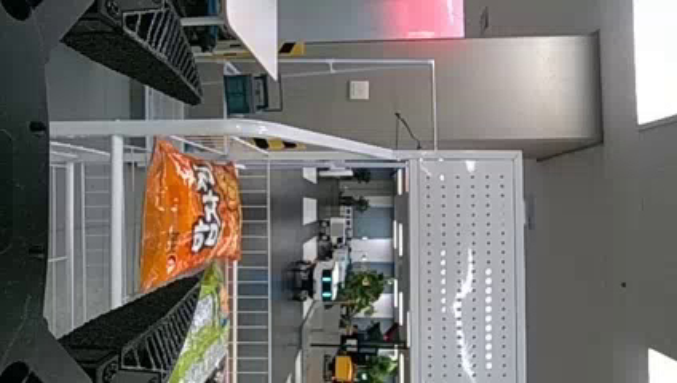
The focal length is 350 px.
**Find the difference in distance from the camera, pixel column 535, row 158 versus pixel column 300, row 109. (Unit: cm) A rough figure will do. Number only.**
63

**What's the depth of pixel column 358, row 83 in this frame? (Unit: cm) A rough figure will do. Number only.**
224

**Measure pixel column 422, row 138 to pixel column 300, row 109, straight line. (Unit: cm) A rough figure will do. Number only.**
81

**How far does the camera sit from pixel column 312, row 102? (Unit: cm) A rough figure will do. Number only.**
227

**Has pixel column 487, row 75 got more than 100cm of space between it and the camera? Return a boolean.**
true

